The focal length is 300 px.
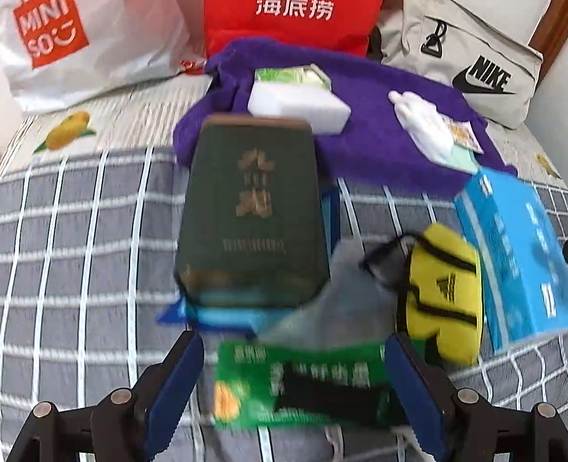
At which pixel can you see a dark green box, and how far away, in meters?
(251, 217), 0.154 meters

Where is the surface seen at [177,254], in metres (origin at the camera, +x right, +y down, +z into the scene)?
(-0.053, 0.011, 0.143)

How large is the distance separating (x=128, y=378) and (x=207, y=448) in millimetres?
65

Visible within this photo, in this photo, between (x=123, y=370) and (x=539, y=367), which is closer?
(x=123, y=370)

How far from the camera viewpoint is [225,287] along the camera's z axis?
15.6 cm

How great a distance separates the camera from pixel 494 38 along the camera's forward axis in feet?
1.038

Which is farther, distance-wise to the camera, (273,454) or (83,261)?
(83,261)

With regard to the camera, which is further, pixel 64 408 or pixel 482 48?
pixel 482 48

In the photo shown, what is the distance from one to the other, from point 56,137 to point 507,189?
47.0cm

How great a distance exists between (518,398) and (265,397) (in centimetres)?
21.7

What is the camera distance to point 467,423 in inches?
2.09

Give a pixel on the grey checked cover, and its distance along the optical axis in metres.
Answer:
(47, 261), 0.182 metres

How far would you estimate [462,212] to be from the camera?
0.254 meters

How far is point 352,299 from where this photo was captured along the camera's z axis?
0.199m

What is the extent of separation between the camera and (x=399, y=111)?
0.310m

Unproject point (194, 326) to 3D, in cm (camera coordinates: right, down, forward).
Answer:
(-5.8, 6.0, 17.7)

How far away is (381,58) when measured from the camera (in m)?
0.408

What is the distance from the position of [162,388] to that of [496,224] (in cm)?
25.6

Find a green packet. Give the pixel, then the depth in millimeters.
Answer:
[255, 380], 155 millimeters

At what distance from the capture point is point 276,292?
0.164 metres
